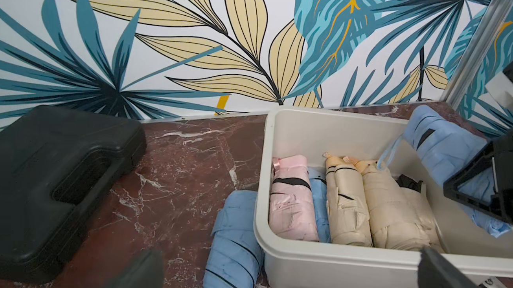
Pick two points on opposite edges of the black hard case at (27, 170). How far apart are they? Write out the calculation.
True size ~ 25.4 cm
Endpoints: (10, 280), (38, 107)
Size in the image = sqrt((38 - 10)**2 + (280 - 107)**2) = 175 px
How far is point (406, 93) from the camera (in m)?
0.78
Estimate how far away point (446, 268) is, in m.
0.08
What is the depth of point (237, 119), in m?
0.60
